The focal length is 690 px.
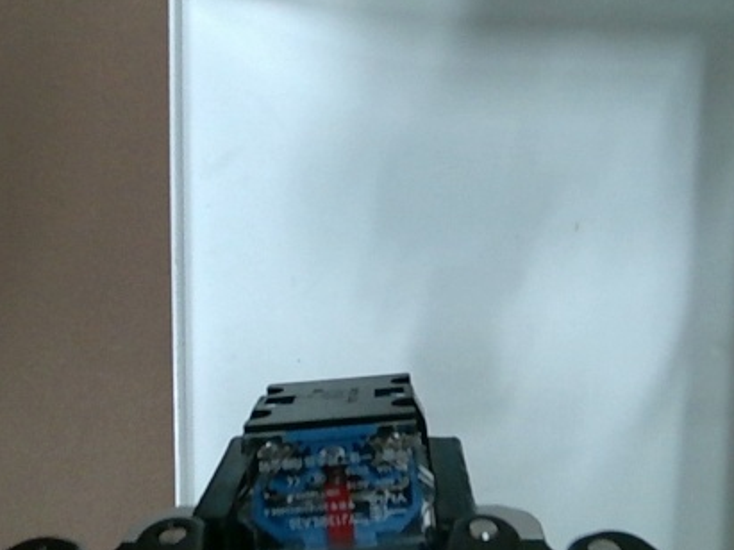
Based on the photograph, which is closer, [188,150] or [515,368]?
[188,150]

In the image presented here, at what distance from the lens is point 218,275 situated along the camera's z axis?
24.4 cm

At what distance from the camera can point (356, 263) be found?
0.248 metres

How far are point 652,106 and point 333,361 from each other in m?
0.147

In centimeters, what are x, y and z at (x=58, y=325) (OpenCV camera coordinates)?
(-13.9, 2.2, 31.7)

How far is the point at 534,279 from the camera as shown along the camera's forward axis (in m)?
0.251

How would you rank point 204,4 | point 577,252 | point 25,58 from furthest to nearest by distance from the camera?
point 25,58, point 577,252, point 204,4

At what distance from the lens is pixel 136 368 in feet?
1.057

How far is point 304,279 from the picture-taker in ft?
0.811

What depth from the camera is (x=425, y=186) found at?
0.244 metres

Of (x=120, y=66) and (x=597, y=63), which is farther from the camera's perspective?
(x=120, y=66)

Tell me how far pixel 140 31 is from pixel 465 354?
0.638ft

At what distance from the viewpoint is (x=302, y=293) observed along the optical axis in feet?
0.814

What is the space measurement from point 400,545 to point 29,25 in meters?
0.272

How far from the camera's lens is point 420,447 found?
0.434 ft

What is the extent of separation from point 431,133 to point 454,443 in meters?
0.121

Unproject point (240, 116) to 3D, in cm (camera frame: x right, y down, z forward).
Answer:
(-4.3, -5.4, 23.5)

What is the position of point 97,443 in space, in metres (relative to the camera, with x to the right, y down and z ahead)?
(-0.124, 0.077, 0.328)

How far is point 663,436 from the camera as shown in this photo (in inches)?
10.46

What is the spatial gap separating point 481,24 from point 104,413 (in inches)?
9.37

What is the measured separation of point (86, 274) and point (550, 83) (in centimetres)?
21.5

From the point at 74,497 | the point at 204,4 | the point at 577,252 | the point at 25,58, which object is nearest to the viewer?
the point at 204,4
